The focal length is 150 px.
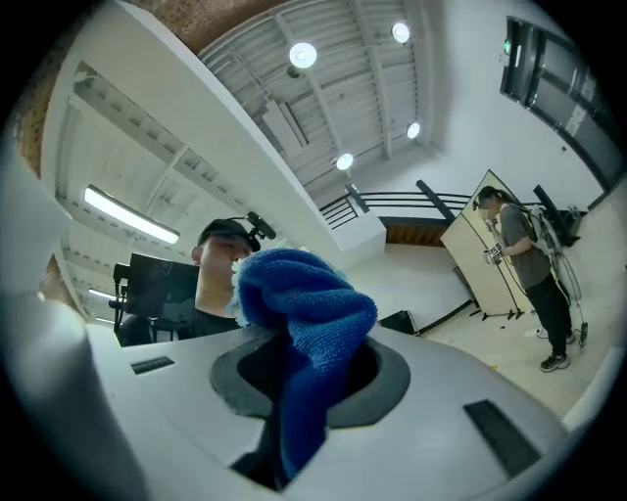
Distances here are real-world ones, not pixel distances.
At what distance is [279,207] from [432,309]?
437.5 centimetres

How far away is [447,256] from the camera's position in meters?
3.339

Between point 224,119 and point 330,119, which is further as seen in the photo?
point 330,119

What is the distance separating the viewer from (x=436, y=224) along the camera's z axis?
2.800 m

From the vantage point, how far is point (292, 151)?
13.978 feet

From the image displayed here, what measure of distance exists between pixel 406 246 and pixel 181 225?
521.4 cm

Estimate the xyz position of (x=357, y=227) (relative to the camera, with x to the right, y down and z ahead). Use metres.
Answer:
(1.011, -0.445, 3.333)

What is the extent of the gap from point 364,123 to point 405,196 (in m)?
2.925

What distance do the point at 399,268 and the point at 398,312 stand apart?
122.7cm

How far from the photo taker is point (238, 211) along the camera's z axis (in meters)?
1.846

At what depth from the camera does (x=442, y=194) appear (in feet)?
9.343

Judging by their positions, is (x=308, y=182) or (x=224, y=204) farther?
(x=308, y=182)

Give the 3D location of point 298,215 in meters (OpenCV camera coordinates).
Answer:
(-0.194, -0.396, 1.861)

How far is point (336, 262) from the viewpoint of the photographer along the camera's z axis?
3639 millimetres

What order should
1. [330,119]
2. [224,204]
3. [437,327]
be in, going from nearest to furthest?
1. [224,204]
2. [437,327]
3. [330,119]

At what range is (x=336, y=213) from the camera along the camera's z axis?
3.901 metres

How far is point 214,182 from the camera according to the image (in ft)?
4.930

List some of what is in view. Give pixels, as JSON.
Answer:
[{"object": "bunched blue cloth", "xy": [304, 313]}]
